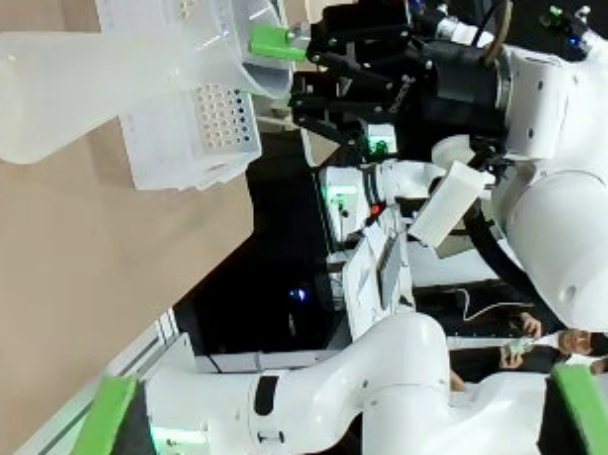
Q: Estimate the real-world distance between the spot at pixel x=426, y=171 and the spot at pixel x=119, y=12.
A: Measured point to point, the spot at pixel x=426, y=171 and the spot at pixel x=119, y=12 are 136.9 cm apart.
Q: At what distance from the camera does the spot at pixel x=100, y=252 appear?
A: Seen from the camera, the spot at pixel x=100, y=252 lies at a depth of 64.1 cm.
Q: Is the spot at pixel x=119, y=12 located more distant from the camera compared to the spot at pixel x=397, y=416?
A: no
Q: distance camera the spot at pixel x=426, y=171
A: The z-distance from the camera to the spot at pixel x=426, y=171 is 193.3 cm.
Q: Which one's further back, the spot at pixel x=577, y=93 or the spot at pixel x=74, y=287?
A: Given the spot at pixel x=577, y=93 and the spot at pixel x=74, y=287, the farther one from the lens is the spot at pixel x=74, y=287.
Q: Could you estimate how far the spot at pixel x=470, y=163 is from the camera?
A: In this image, the depth of the spot at pixel x=470, y=163 is roughly 45.1 cm.
